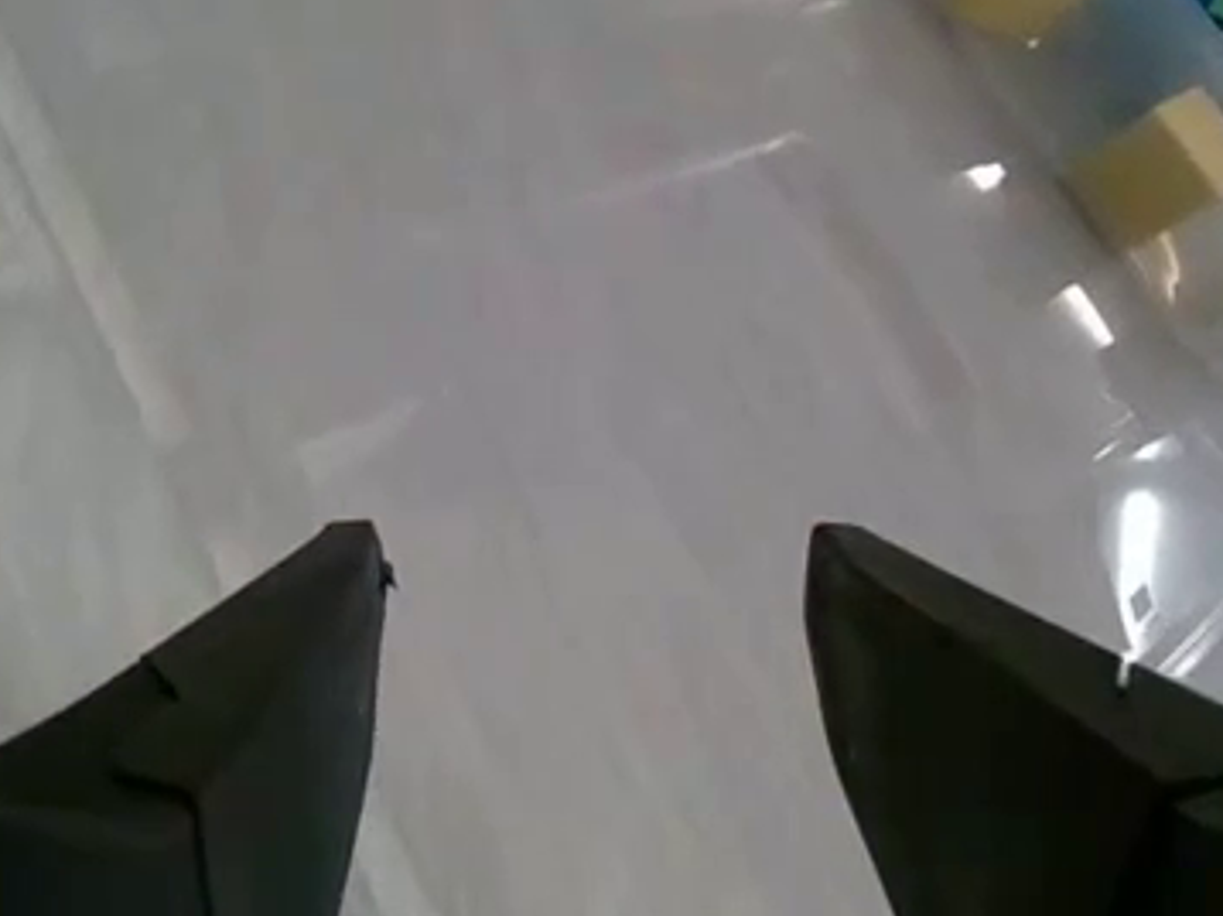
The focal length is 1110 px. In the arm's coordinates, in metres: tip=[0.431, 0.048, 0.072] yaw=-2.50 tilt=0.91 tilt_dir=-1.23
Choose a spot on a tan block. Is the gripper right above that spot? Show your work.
Tan block: pixel (1173, 165)
Spot straight below the gripper: (373, 729)
Gap right in the picture ≈ 0.212 m
Gap up in the picture ≈ 0.162 m
Picture right, in the arm's axes = (cos(yaw), sin(yaw)) = (cos(-2.50), sin(-2.50)) = (-0.801, -0.598)
Picture up, in the arm's axes = (-sin(yaw), cos(yaw)) = (0.598, -0.801)
Move = gap right × picture right + gap up × picture up = 0.212 × (-0.801, -0.598) + 0.162 × (0.598, -0.801) = (-0.073, -0.257) m
Goal = tip + move = (0.431, 0.048) + (-0.073, -0.257) = (0.358, -0.209) m
Length of the move = √((-0.073)² + (-0.257)²) = 0.267 m
Lined up (within 0.02 m)? 0.267 ≥ 0.02, so no
